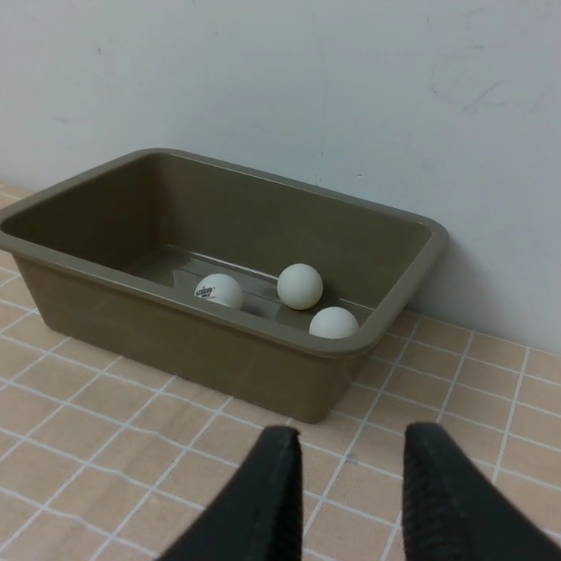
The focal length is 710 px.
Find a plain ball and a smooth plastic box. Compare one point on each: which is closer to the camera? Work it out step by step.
Plain ball: at (217, 287), depth: about 56.7 cm
Smooth plastic box: at (172, 216), depth: about 68.1 cm
Comparison: 56.7 < 68.1
Closer: plain ball
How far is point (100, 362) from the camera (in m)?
0.529
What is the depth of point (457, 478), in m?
0.094
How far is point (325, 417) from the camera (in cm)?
50.2
